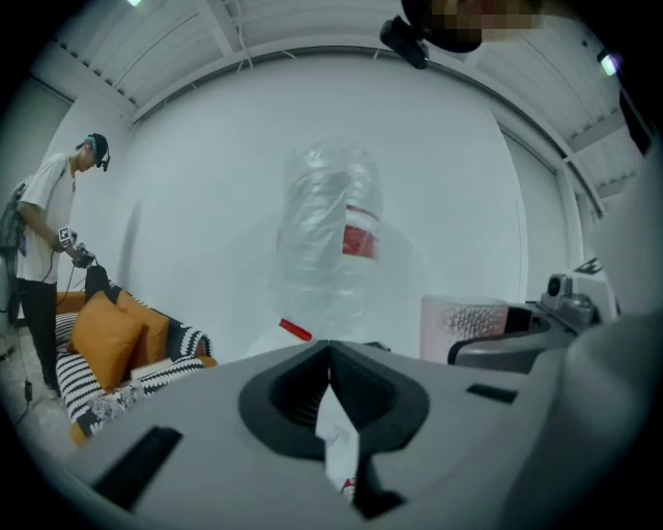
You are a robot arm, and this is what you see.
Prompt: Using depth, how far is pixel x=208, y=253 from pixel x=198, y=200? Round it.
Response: That's roughly 29 cm.

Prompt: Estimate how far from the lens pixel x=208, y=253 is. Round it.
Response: Its depth is about 59 cm.

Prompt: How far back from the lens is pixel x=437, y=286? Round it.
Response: Looks like 52 cm.

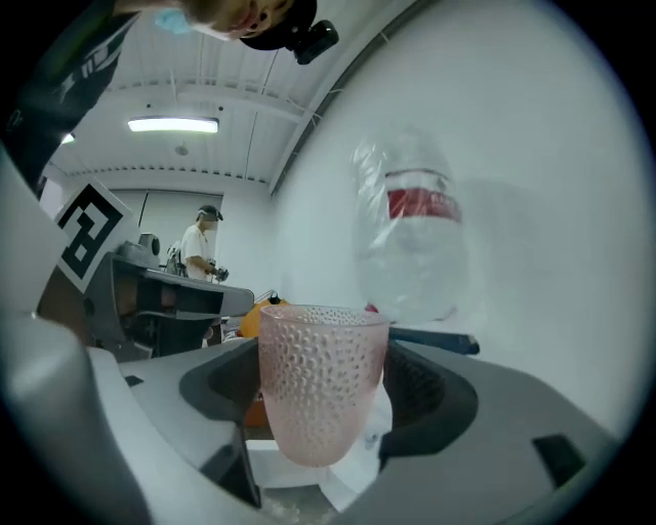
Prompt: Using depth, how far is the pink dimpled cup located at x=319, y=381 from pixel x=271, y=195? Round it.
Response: That's roughly 322 cm.

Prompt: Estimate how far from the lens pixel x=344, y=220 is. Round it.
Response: Its depth is about 88 cm.

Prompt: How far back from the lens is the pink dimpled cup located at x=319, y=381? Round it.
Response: Looks like 6 cm.

